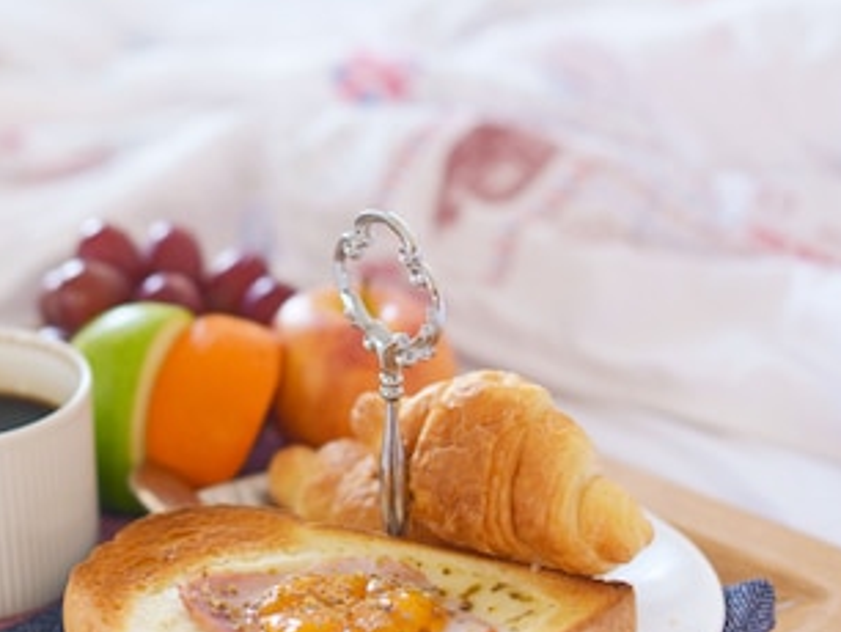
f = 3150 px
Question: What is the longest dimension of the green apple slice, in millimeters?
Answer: 71

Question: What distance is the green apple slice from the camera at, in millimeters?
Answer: 1076

